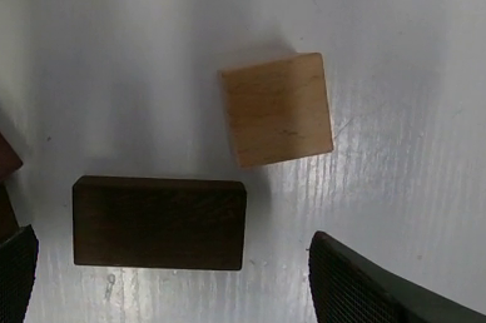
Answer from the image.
To move the view from the tan block located at (277, 110) over to the flat dark brown block located at (157, 222), should the frame pan right or left? Return JSON.
Answer: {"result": "left"}
To wedge a folded napkin into the gap between the flat dark brown block located at (157, 222) and the tan block located at (277, 110), which side of the flat dark brown block located at (157, 222) should it go against, from the camera's view: left or right? Return JSON.
Answer: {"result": "right"}
Picture a shutter sliding down over the image from the top. Which gets covered first: the tan block located at (277, 110) or the flat dark brown block located at (157, 222)? Return JSON.
Answer: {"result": "the tan block"}
